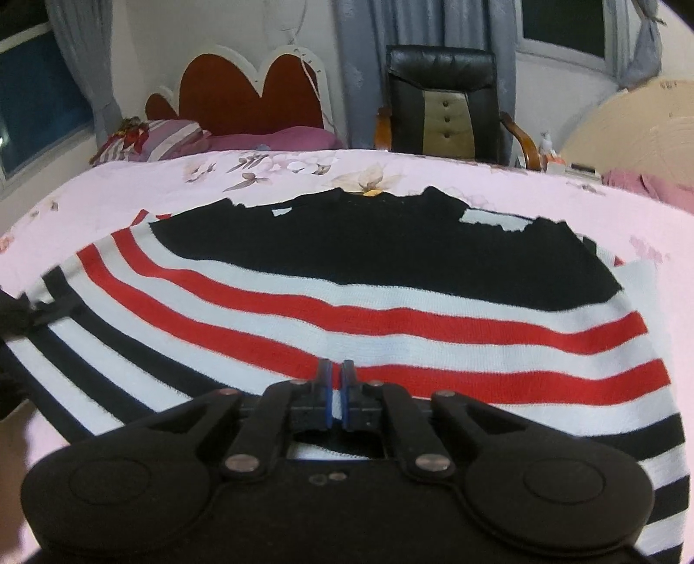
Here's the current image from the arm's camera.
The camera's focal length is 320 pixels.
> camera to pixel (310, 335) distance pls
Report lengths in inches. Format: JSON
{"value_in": 6.6}
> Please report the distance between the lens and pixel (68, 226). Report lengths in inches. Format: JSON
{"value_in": 15.2}
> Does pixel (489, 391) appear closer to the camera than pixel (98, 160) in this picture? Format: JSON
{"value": true}
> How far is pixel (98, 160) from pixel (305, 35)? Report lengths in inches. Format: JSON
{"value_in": 50.9}
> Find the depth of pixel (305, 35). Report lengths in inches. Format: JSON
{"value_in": 46.5}
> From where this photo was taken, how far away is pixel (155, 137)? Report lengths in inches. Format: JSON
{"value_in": 49.6}
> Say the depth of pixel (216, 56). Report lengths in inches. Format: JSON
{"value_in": 52.0}
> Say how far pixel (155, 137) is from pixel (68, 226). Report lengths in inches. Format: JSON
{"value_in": 47.0}
